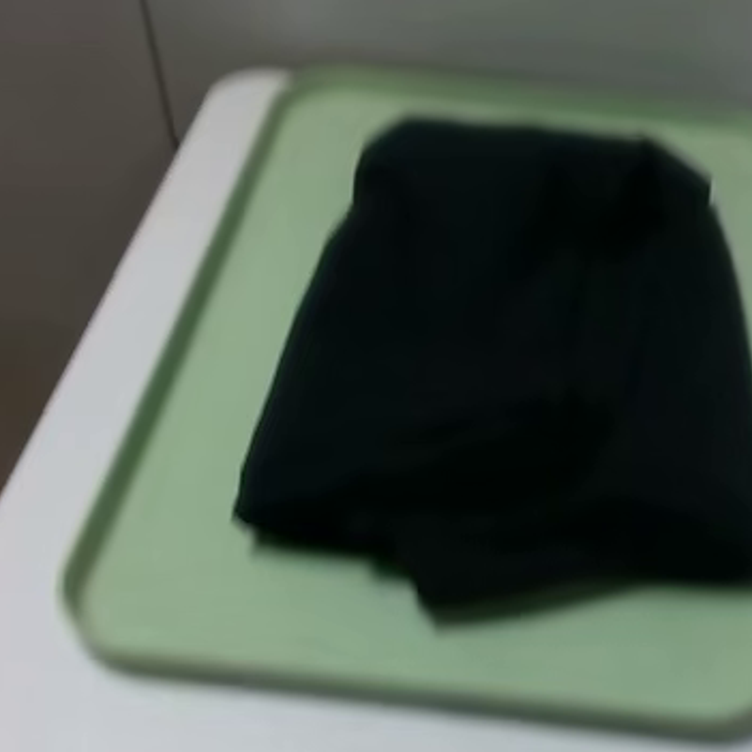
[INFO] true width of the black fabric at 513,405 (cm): 19.4
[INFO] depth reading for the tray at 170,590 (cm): 48.1
